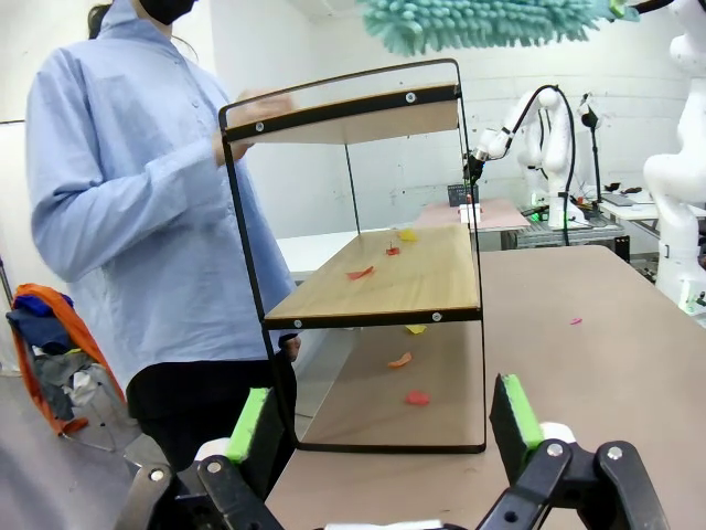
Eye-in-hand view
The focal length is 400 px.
Euclidean point column 614, row 84–the person at column 134, row 199: 390.3 centimeters
distance from camera to the person at column 134, row 199: 39.2 centimeters
camera-nearest of point column 453, row 168 and point column 383, row 331: Point column 383, row 331
